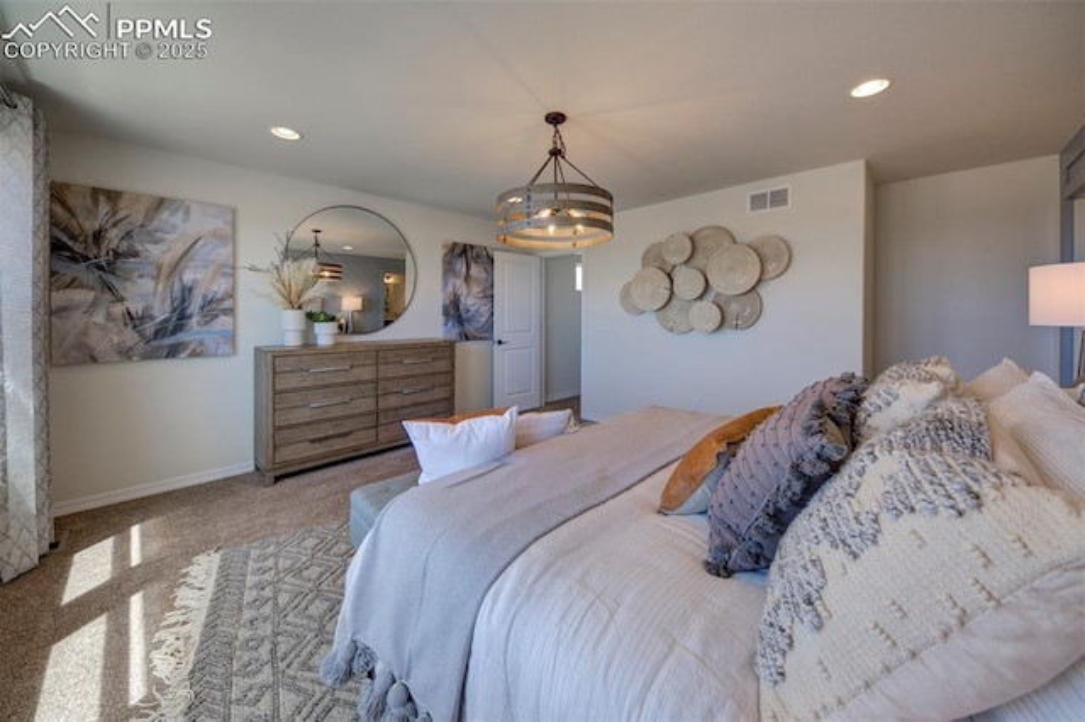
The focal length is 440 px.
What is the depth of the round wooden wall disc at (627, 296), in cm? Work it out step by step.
Endpoints: (624, 283), (638, 315)
Physical span: about 37.8 cm
Span in the image = sqrt((638 - 624)^2 + (315 - 283)^2) = 35 px
Depth = focal length * physical span / span in the image = 440 * 37.8 / 35 = 475.2 cm
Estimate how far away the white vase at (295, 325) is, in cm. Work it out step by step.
Endpoints: (293, 309), (293, 346)
Physical span: about 30.1 cm
Span in the image = 346 - 309 = 37 px
Depth = focal length * physical span / span in the image = 440 * 30.1 / 37 = 357.9 cm
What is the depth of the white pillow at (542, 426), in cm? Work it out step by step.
Endpoints: (515, 434), (575, 415)
Physical span: about 29.7 cm
Span in the image = sqrt((575 - 515)^2 + (434 - 415)^2) = 63 px
Depth = focal length * physical span / span in the image = 440 * 29.7 / 63 = 207.4 cm
